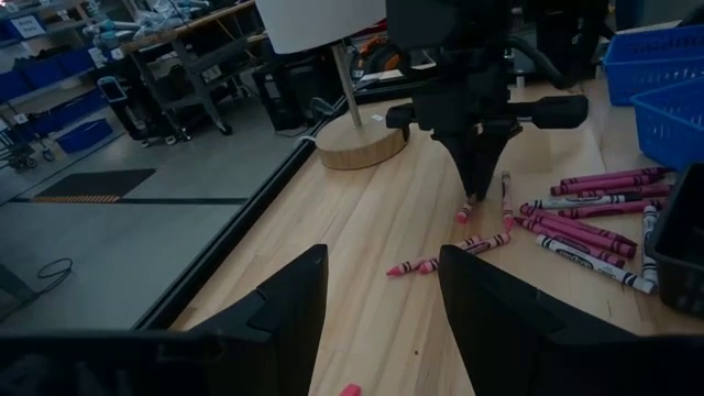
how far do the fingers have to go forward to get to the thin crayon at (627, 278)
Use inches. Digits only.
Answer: 4.7
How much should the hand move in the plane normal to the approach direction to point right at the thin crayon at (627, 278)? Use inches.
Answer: right by 7.2 / down by 3.2
